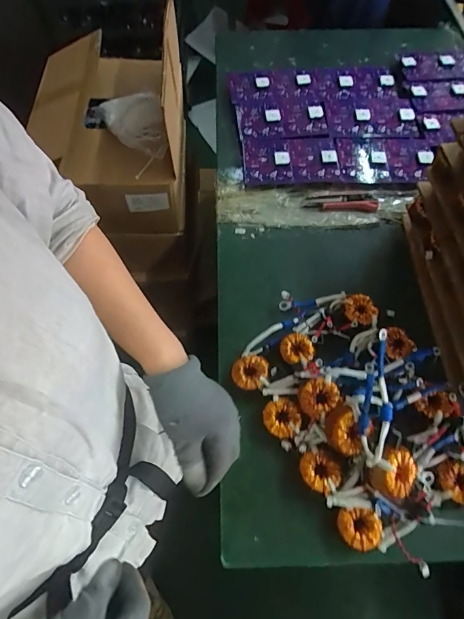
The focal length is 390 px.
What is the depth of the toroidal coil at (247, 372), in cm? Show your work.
Edge pixels: (230, 372), (269, 372)
True size parallel to the image plane ≈ 6.0 cm
Apparent size = 269 − 230 = 39 px
Depth = focal length × true size / apparent size = 390 × 6.0 / 39 = 60.0 cm
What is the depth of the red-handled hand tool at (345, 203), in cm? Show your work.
Edge pixels: (303, 201), (378, 203)
True size parallel to the image plane ≈ 15.4 cm
Apparent size = √((378 − 303)² + (203 − 201)²) = 75 px
Depth = focal length × true size / apparent size = 390 × 15.4 / 75 = 80.1 cm
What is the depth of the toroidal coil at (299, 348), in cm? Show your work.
Edge pixels: (279, 349), (315, 349)
True size parallel to the image plane ≈ 5.8 cm
Apparent size = 315 − 279 = 36 px
Depth = focal length × true size / apparent size = 390 × 5.8 / 36 = 62.8 cm
